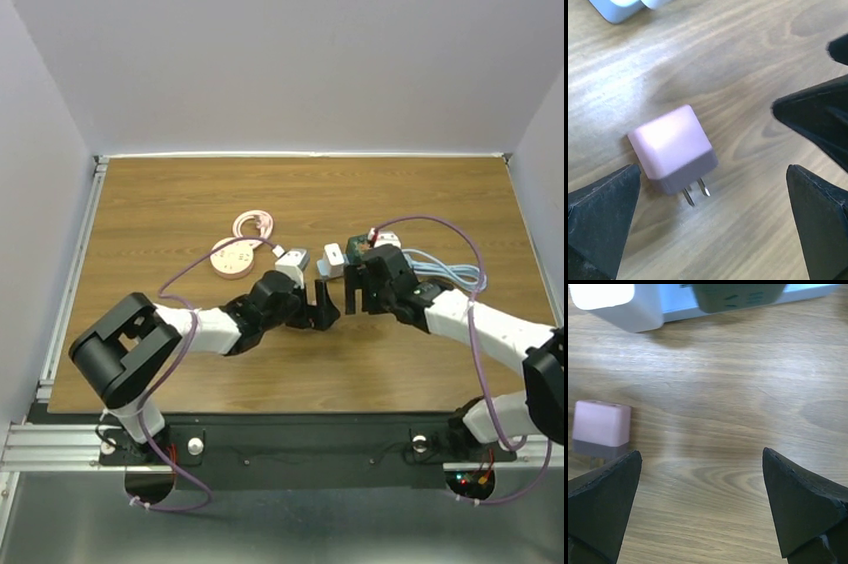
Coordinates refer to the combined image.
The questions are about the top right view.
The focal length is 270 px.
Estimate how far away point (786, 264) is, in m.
0.23
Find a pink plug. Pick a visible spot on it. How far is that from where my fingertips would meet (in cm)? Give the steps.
Where the fingertips would meet: pixel (713, 170), depth ≈ 14.9 cm
Pink plug: pixel (674, 150), depth ≈ 15.9 cm
Forward = object depth − fingertip depth = 15.9 − 14.9 = 1.0 cm
Right of the fingertips ≈ -2.4 cm
Down from the fingertips ≈ -1.1 cm
Total distance = √(forward² + right² + down²) = √(1.0² + (-2.4)² + (-1.1)²) = 2.8 cm
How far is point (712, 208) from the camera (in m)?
0.20
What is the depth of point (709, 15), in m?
0.21
